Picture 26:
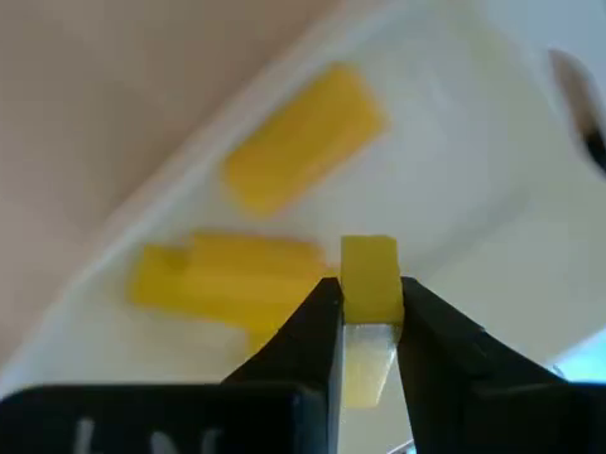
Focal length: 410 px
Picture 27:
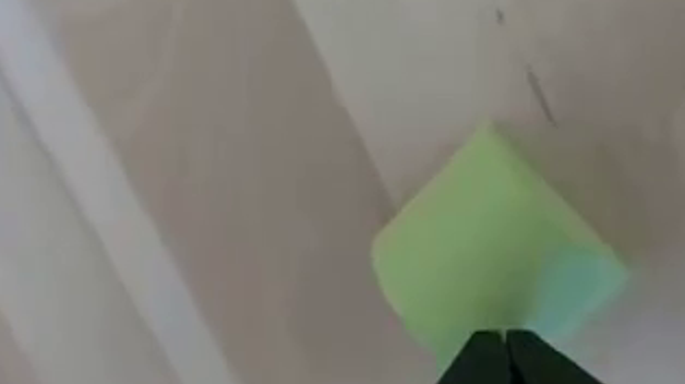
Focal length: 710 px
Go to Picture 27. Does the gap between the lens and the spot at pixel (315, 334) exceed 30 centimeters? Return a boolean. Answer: False
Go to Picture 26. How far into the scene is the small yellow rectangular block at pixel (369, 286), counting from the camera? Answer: Around 9.1 centimeters
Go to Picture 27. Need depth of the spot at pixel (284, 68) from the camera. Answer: Around 12.6 centimeters
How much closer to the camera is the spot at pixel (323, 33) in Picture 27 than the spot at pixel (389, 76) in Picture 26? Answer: 3.9 centimeters
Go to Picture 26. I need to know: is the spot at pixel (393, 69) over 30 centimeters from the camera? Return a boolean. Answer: False
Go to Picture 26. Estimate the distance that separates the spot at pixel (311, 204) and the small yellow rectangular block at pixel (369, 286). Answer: Around 10.7 centimeters
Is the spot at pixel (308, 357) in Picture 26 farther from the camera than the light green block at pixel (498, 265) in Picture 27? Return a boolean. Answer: False
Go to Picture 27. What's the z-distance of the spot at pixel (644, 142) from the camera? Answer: Around 10.8 centimeters
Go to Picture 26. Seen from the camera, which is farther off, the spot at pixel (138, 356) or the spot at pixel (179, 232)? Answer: The spot at pixel (138, 356)
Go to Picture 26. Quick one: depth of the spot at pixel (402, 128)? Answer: Around 17.7 centimeters
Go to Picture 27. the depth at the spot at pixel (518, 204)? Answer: Around 10.7 centimeters
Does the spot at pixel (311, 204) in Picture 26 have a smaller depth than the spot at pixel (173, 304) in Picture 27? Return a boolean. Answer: False
